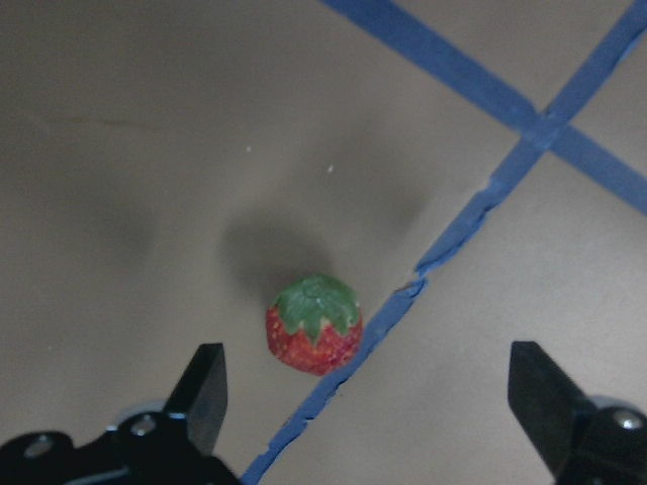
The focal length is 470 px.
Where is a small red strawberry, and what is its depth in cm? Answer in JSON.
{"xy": [313, 320], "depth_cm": 14.4}
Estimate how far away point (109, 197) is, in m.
0.145
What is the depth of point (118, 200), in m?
0.146
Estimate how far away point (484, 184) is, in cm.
15.2
